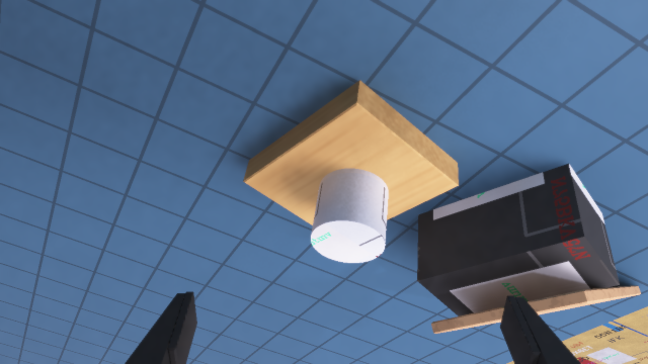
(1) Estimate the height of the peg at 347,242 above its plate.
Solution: 0.023 meters
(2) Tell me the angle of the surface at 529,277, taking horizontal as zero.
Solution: 0°
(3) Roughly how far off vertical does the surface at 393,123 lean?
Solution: 0°
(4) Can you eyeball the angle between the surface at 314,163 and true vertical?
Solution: 90°
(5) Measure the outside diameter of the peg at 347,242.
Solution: 0.026 meters
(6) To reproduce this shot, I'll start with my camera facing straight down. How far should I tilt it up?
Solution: 51°
